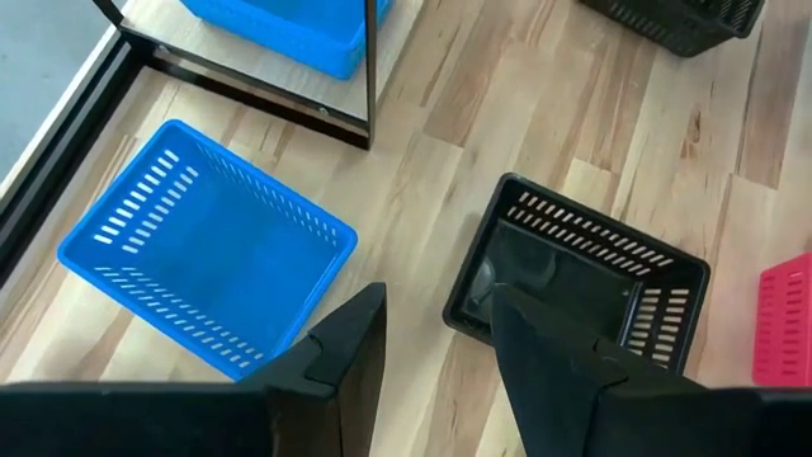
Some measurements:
The three-part move needed to put the fingertips on the red basket at (782, 357) is 26.4 centimetres to the right, 13.3 centimetres down and 15.4 centimetres forward.
Ignoring sideways offset, the blue basket at (201, 243) is ahead of the fingertips along the tool axis by 19.3 centimetres.
Taken left-right from the claw, the blue basket at (201, 243) is located 16.9 centimetres to the left.
The lateral shift required before the jaws line up with the black basket at (627, 284) is 16.5 centimetres to the right.
The approach depth from the fingertips to the black basket at (627, 284) is about 19.8 centimetres.
